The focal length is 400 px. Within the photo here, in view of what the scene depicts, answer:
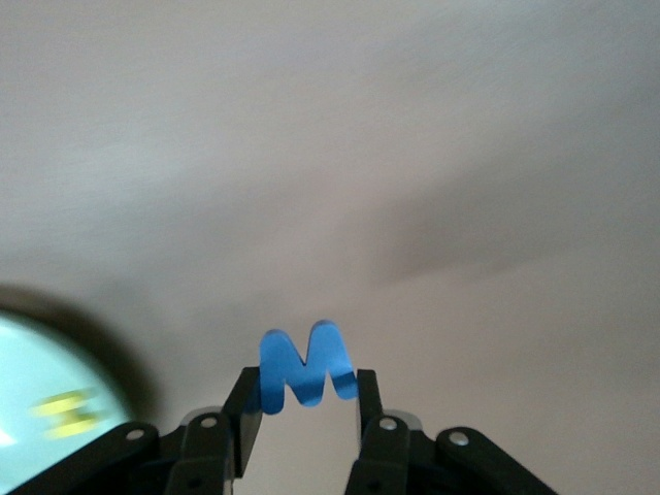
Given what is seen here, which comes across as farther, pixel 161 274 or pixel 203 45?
pixel 161 274

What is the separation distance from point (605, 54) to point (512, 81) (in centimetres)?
4.7

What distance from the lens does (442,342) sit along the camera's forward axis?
25.9 cm

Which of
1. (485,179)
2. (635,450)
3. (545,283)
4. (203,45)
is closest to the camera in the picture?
(203,45)

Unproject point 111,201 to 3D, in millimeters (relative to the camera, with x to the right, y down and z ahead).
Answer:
(-130, -30, 232)

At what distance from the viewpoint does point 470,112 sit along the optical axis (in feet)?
0.693

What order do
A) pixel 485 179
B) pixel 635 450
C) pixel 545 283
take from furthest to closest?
pixel 635 450 > pixel 545 283 > pixel 485 179

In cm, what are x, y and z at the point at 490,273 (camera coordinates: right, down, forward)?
(9.5, 1.3, 24.2)

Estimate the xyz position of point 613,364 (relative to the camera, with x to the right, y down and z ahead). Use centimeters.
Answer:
(18.5, 7.4, 26.1)

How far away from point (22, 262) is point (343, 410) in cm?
23.0

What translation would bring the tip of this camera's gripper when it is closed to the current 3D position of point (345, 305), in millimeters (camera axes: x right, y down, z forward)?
(18, -28, 88)

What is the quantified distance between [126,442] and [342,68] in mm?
186

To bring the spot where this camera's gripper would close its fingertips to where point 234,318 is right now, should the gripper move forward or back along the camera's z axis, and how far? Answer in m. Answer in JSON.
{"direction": "forward", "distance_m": 0.093}

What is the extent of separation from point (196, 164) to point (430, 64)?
0.137m

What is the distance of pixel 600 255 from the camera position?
236 millimetres

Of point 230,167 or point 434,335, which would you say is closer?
point 230,167

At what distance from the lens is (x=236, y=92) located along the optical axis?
0.210 metres

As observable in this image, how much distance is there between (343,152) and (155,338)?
0.173 m

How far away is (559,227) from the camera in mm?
231

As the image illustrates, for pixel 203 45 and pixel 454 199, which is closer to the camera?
pixel 203 45

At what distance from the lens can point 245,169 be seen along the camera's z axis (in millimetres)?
224

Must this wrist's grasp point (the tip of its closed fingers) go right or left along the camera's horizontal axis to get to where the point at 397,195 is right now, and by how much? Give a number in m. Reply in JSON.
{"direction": "right", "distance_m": 0.047}

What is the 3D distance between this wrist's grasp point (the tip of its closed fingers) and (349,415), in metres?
0.130

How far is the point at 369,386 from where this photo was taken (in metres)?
0.144

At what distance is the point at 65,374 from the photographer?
0.269 metres

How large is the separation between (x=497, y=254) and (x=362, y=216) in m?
0.084

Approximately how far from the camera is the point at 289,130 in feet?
0.710
